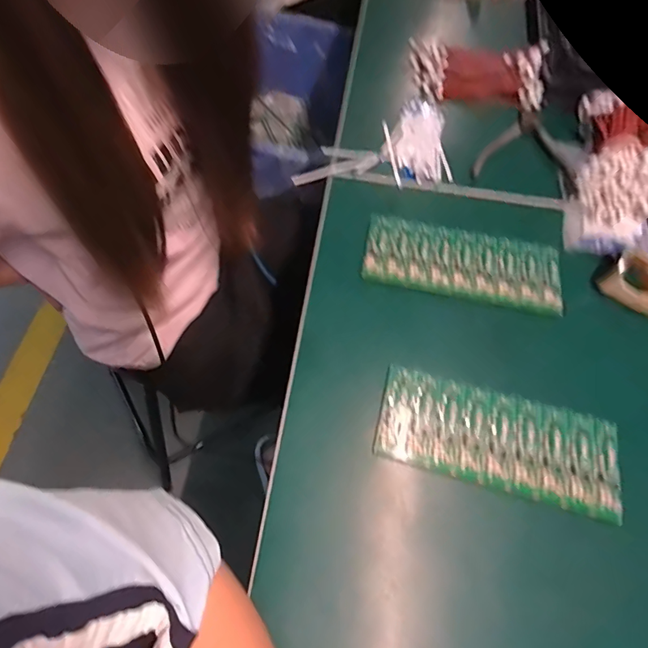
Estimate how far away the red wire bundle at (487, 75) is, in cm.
57.3
